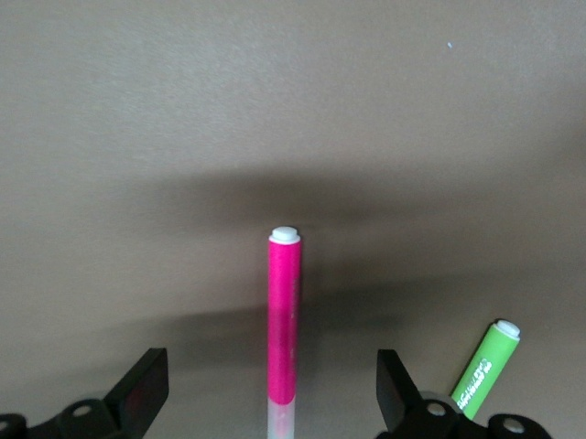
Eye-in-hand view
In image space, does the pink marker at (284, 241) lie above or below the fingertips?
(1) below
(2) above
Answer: 2
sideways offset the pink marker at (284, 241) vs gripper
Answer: right: 5 mm
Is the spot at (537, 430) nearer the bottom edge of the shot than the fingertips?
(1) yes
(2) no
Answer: 1
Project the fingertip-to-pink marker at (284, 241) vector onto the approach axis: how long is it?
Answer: 5 mm
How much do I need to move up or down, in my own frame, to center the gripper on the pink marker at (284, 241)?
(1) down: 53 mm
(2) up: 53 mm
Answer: 2
